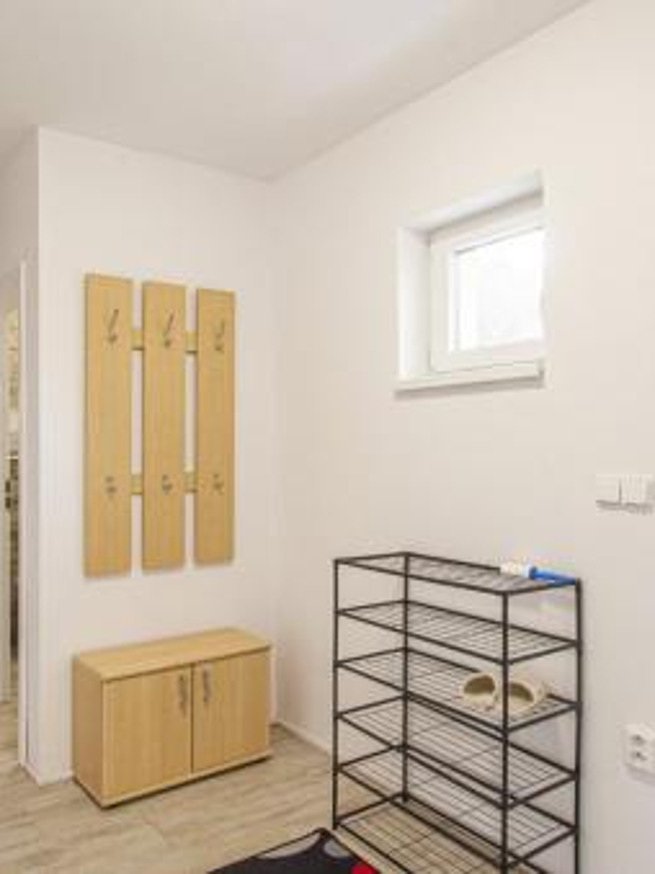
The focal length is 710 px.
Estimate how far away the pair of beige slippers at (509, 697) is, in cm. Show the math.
Endpoints: (462, 686), (544, 702)
Physical size ≈ 25.4 cm
Apparent size = √((544 - 462)² + (702 - 686)²) = 84 px
Depth = focal length · physical size / apparent size = 710 · 25.4 / 84 = 214.7 cm
